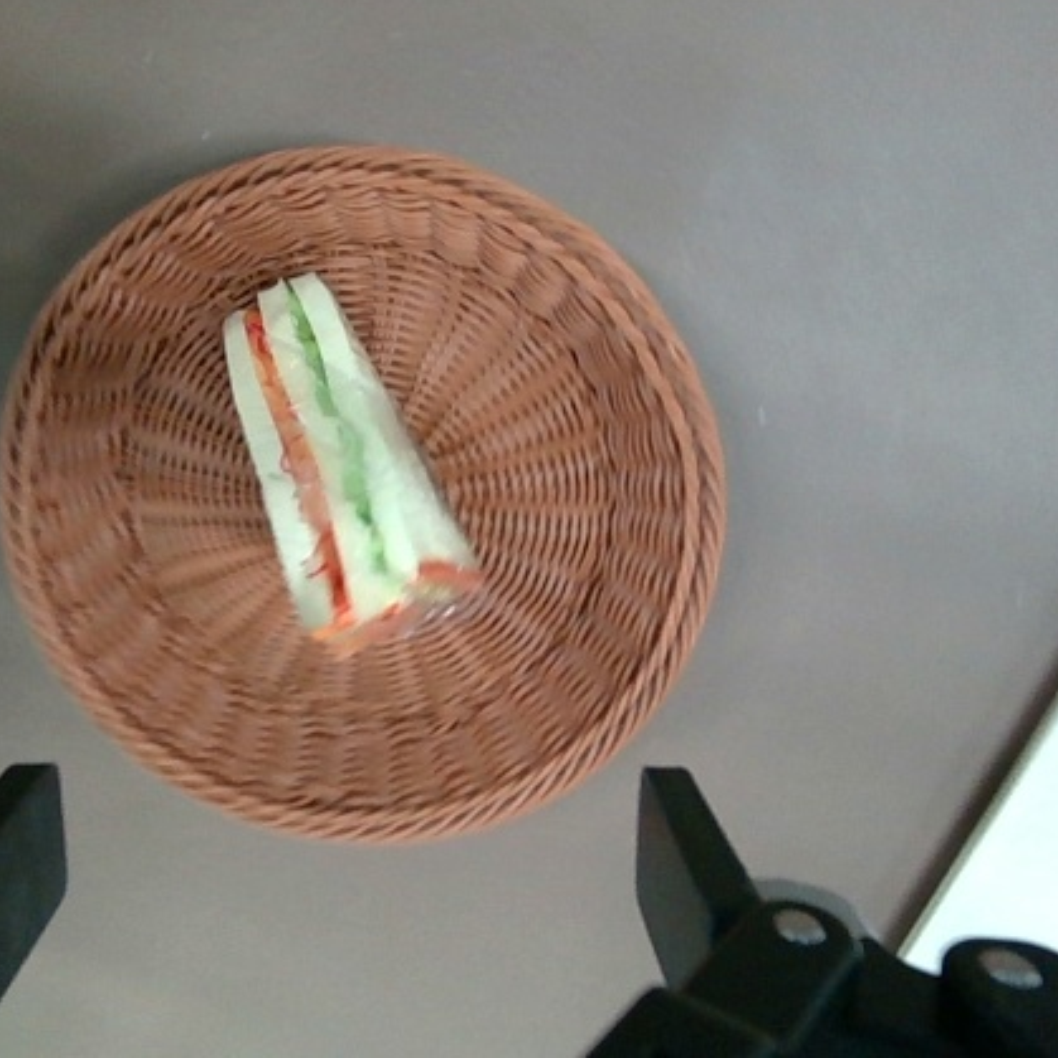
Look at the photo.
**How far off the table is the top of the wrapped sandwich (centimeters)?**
It reaches 13.1 centimeters.

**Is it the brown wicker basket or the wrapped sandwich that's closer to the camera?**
The wrapped sandwich is nearer the lens.

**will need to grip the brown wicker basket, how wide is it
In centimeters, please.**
28.9 centimeters, roughly.

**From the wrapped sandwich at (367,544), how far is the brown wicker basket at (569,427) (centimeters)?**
About 12.9 centimeters, straight-line.

